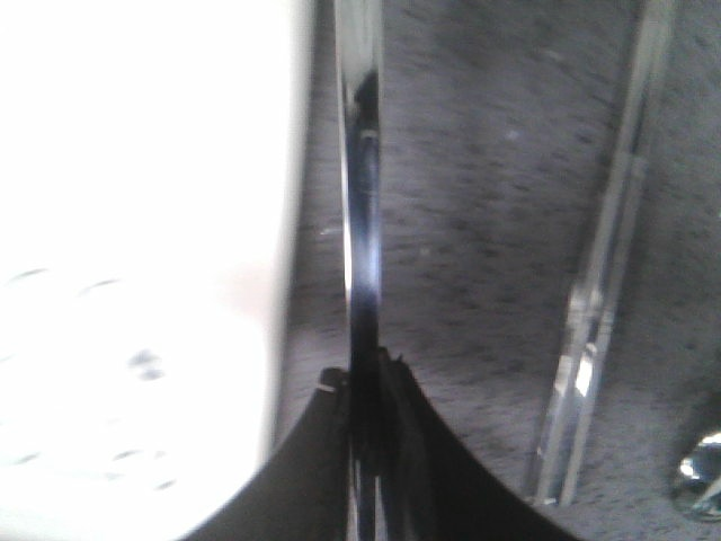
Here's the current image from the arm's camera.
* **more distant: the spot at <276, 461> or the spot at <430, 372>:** The spot at <430, 372>
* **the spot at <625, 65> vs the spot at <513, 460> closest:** The spot at <625, 65>
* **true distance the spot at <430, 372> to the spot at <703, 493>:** 100 mm
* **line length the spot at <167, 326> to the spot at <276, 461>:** 104 mm
